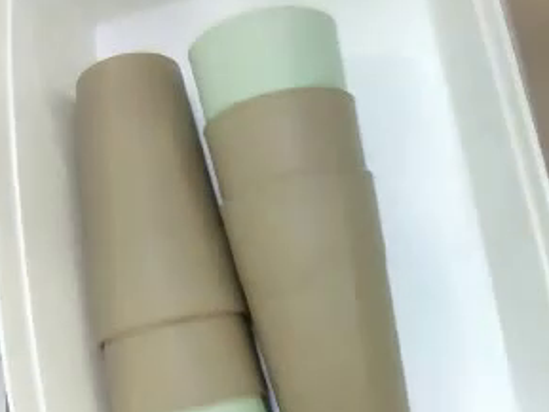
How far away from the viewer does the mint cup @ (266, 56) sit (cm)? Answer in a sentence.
In this image, the depth of the mint cup @ (266, 56) is roughly 31.9 centimetres.
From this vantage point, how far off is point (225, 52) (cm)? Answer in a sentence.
From the viewpoint of this photo, point (225, 52) is 32.5 centimetres away.
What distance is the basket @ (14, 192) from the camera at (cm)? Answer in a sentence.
As far as I can tell, the basket @ (14, 192) is 31.6 centimetres from the camera.
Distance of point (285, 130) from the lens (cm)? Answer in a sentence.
The distance from the camera to point (285, 130) is 31.1 centimetres.
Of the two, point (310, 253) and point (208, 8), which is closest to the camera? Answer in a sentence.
In this photo, of point (310, 253) and point (208, 8), the one closer to the camera is point (310, 253).
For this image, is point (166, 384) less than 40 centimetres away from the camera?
Yes
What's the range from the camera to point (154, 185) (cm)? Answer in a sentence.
As far as I can tell, point (154, 185) is 32.7 centimetres from the camera.
